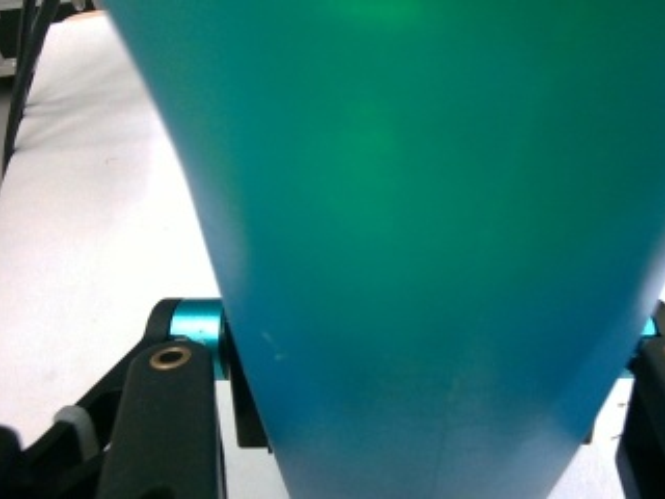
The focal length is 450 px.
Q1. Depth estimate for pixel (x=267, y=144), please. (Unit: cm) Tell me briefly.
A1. About 4.0 centimetres from the camera.

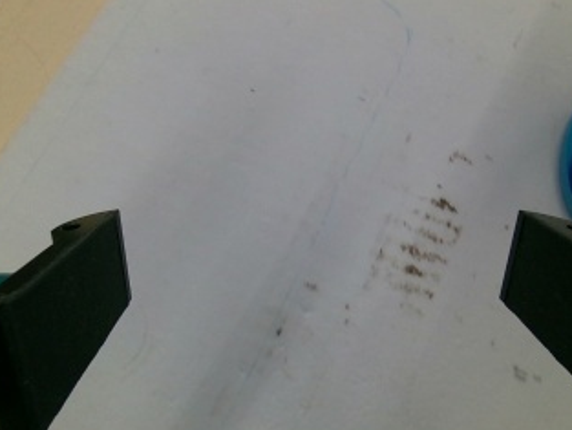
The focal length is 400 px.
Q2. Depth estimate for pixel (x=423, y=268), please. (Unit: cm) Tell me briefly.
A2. About 23.5 centimetres from the camera.

